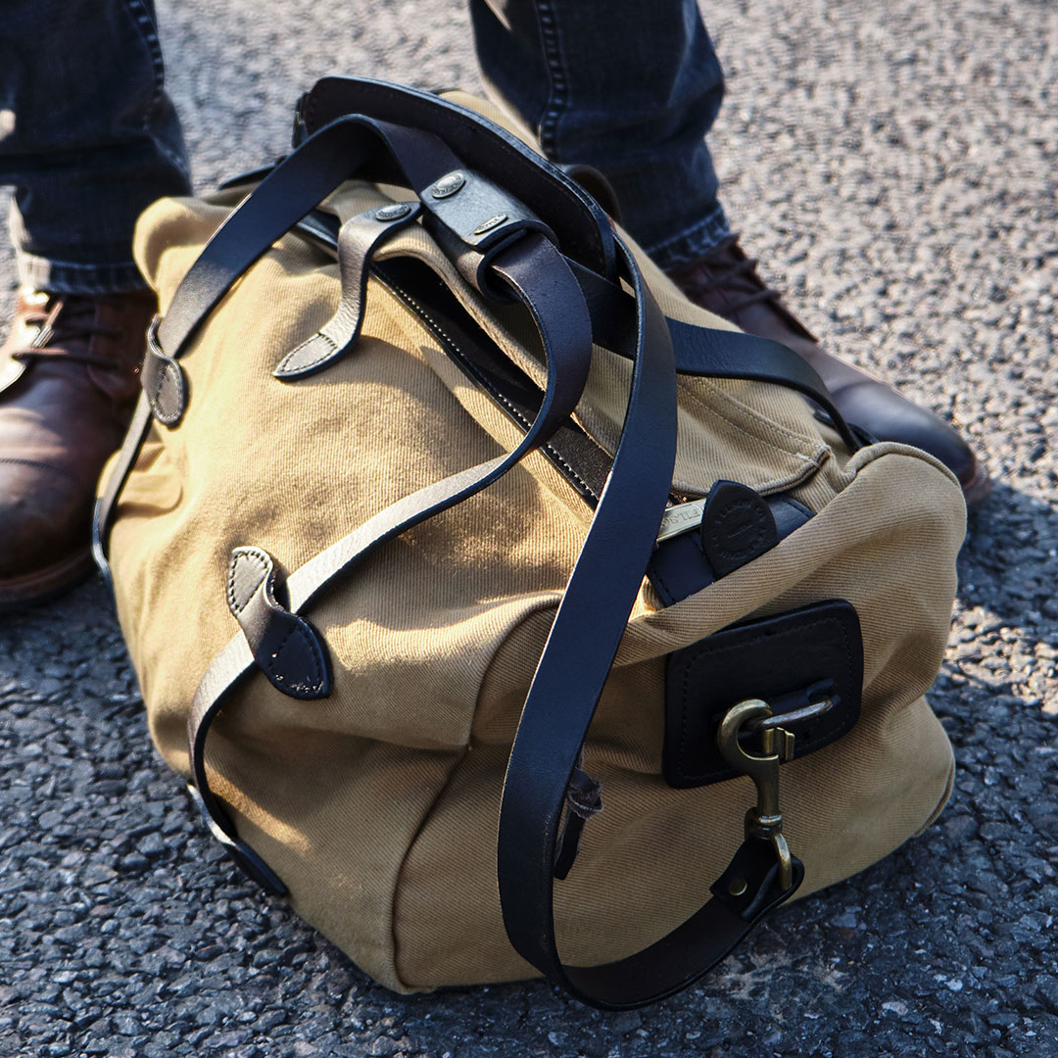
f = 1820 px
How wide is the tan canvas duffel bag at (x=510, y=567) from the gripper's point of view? 43 centimeters.
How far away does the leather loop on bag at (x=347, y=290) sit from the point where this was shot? 95 centimeters.
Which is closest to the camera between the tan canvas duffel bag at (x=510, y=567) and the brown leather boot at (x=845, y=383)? The tan canvas duffel bag.
